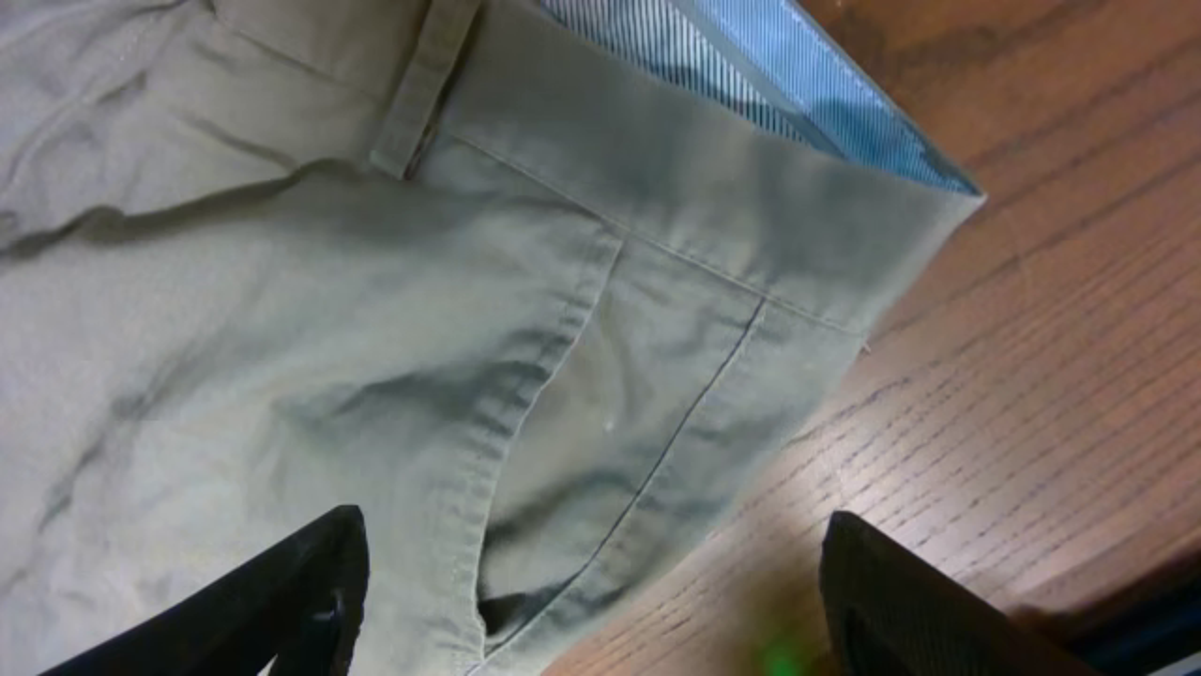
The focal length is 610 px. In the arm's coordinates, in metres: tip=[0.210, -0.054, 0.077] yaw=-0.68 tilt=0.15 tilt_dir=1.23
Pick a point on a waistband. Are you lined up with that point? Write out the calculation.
Waistband: pixel (815, 228)
Where the gripper would land: (611, 366)
Error right in the image ~ 0.054 m
Error up in the image ~ 0.041 m
Image right, in the arm's axes = (cos(yaw), sin(yaw)) = (cos(-0.68), sin(-0.68)) = (0.778, -0.629)
Image up, in the arm's axes = (-sin(yaw), cos(yaw)) = (0.629, 0.778)
Move = error right * image right + error up * image up = 0.054 * (0.778, -0.629) + 0.041 * (0.629, 0.778) = (0.068, -0.002) m
Target = tip + move = (0.210, -0.054) + (0.068, -0.002) = (0.278, -0.056) m
Distance to move = sqrt(0.068**2 + (-0.002)**2) = 0.068 m
Lined up (within 0.02 m)? 0.068 >= 0.02, so no
